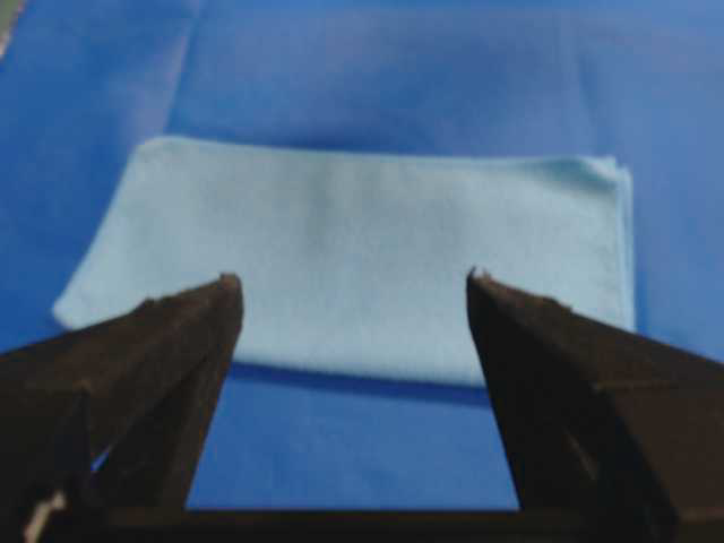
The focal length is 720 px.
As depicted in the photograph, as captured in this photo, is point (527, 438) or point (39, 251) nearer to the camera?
point (527, 438)

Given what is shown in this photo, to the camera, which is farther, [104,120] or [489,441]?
[104,120]

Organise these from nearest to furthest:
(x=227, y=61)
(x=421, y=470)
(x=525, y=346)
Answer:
(x=525, y=346) → (x=421, y=470) → (x=227, y=61)

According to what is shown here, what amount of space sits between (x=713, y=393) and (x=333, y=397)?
27.1 centimetres

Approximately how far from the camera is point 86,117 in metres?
0.486

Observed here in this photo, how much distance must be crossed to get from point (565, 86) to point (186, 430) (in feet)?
1.314

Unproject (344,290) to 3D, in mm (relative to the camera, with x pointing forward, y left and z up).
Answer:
(381, 2, -12)

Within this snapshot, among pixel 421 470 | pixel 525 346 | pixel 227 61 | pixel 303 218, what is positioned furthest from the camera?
pixel 227 61

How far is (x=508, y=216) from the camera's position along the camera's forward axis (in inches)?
15.77

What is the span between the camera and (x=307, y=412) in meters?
0.344

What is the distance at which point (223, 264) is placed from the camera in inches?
15.67

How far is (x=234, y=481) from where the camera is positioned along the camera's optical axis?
12.85 inches

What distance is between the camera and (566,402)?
9.8 centimetres

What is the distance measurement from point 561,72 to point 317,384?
0.878 feet

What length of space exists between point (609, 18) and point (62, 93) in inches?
15.19

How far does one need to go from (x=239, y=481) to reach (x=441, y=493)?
0.299ft

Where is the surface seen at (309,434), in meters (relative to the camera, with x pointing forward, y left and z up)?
(0.337, 0.019, -0.079)

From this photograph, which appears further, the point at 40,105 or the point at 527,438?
the point at 40,105

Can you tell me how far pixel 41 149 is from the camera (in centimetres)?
47.0

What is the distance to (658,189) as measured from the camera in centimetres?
40.2

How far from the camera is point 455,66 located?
484mm

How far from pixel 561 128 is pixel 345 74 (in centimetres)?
14.9

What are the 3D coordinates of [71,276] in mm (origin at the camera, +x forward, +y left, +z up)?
(402, 155, -5)
